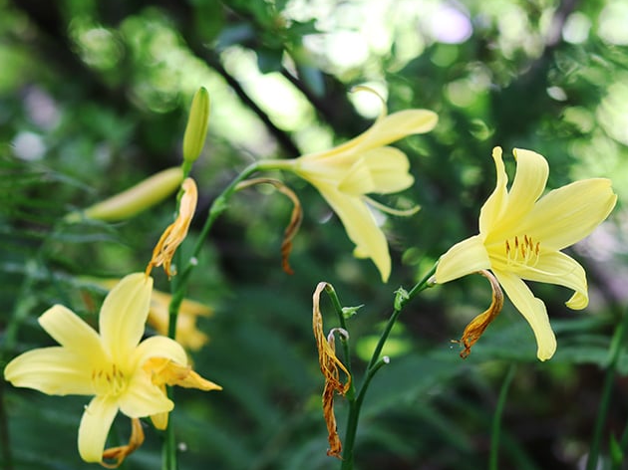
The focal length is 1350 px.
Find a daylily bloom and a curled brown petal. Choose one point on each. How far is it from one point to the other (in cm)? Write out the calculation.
Daylily bloom: at (530, 240), depth ~ 70.3 cm
Curled brown petal: at (329, 369), depth ~ 65.1 cm
Difference across the image ~ 12.3 cm
Depth difference = 70.3 - 65.1 = 5.2 cm
Distance = sqrt(difference across the image**2 + depth difference**2) = sqrt(12.3**2 + 5.2**2) = 13.4 cm
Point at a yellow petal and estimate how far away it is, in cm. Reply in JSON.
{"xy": [391, 130], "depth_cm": 76.4}
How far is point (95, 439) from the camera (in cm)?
67.5
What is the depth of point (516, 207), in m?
0.69
